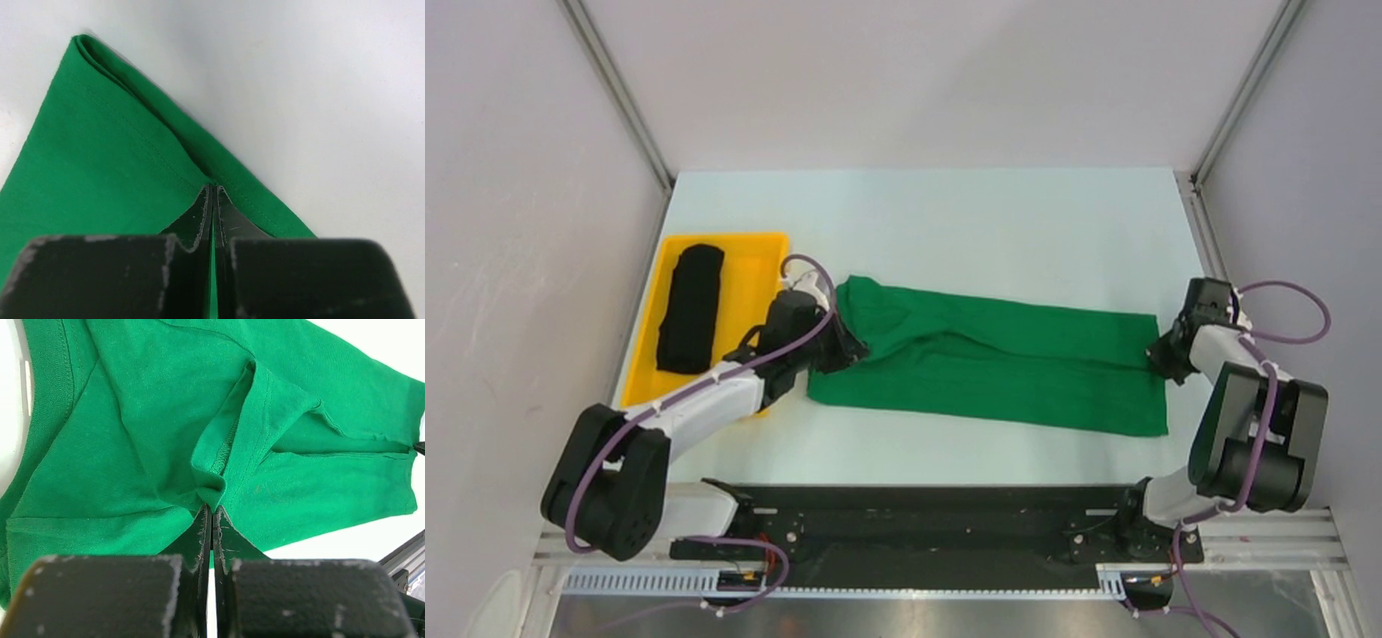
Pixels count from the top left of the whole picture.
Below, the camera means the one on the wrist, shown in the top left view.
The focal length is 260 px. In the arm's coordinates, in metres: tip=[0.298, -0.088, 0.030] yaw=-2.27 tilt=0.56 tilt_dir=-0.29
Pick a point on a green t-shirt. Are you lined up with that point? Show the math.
Green t-shirt: at (100, 180)
Spot straight below the gripper: (218, 182)
Gap right in the image ≈ -0.084 m
Gap up in the image ≈ -0.006 m
Image right, in the arm's axes = (cos(yaw), sin(yaw)) = (cos(-2.27), sin(-2.27)) = (-0.644, -0.765)
Image up, in the arm's axes = (-sin(yaw), cos(yaw)) = (0.765, -0.644)
Move = gap right × image right + gap up × image up = -0.084 × (-0.644, -0.765) + (-0.006) × (0.765, -0.644) = (0.050, 0.068) m
New position = tip + move = (0.298, -0.088) + (0.050, 0.068) = (0.348, -0.020) m
Length of the move = √(0.050² + 0.068²) = 0.084 m
Lined up (within 0.02 m)? 0.084 ≥ 0.02, so no
